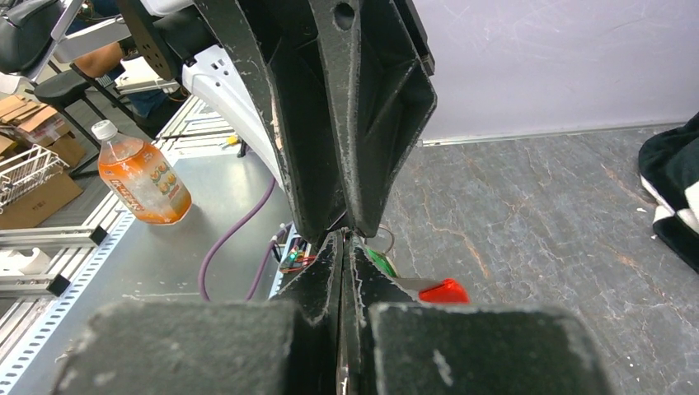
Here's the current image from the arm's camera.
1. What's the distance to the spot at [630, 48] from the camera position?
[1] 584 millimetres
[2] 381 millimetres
1
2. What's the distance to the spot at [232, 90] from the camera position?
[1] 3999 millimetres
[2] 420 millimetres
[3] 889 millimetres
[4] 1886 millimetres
2
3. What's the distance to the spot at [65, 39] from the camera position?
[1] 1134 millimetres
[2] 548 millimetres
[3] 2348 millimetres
2
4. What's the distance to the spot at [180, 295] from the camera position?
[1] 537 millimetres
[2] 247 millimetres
1
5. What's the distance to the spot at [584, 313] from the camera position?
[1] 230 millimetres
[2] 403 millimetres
2
